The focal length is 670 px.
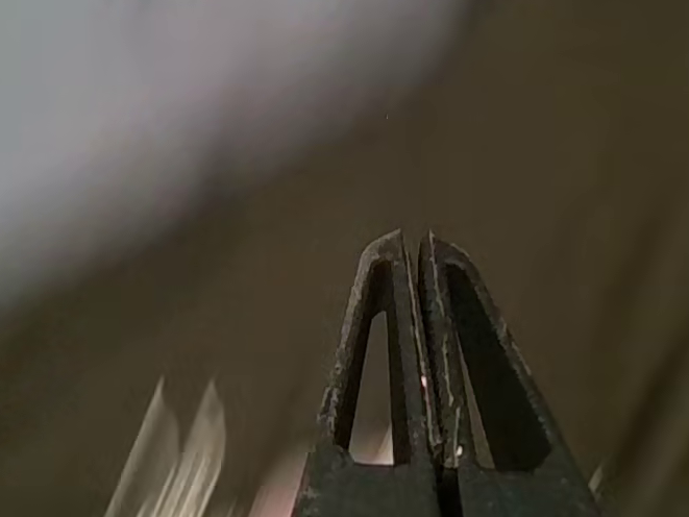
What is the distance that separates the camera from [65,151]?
26.1 centimetres

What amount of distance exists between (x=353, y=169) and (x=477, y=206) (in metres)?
0.049

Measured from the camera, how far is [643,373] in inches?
10.09

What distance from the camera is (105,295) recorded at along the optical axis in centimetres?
27.7

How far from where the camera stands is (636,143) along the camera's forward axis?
0.787 ft

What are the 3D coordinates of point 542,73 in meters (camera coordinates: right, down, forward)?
(0.071, -0.066, 0.239)

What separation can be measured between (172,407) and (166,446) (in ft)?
0.058

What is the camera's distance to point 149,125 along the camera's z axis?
25.4 centimetres

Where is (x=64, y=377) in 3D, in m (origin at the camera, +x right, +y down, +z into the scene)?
(-0.119, 0.051, 0.286)

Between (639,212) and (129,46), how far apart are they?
19.6 cm

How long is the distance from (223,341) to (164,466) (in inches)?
2.43

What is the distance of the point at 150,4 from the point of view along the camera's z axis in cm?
24.0

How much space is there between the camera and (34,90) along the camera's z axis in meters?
0.258

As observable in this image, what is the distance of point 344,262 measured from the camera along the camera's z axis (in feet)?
0.854

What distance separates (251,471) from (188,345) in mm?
58

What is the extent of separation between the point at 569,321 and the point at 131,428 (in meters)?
0.186

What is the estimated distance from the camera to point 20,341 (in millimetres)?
283

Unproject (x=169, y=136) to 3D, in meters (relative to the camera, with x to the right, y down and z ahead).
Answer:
(-0.066, -0.046, 0.256)
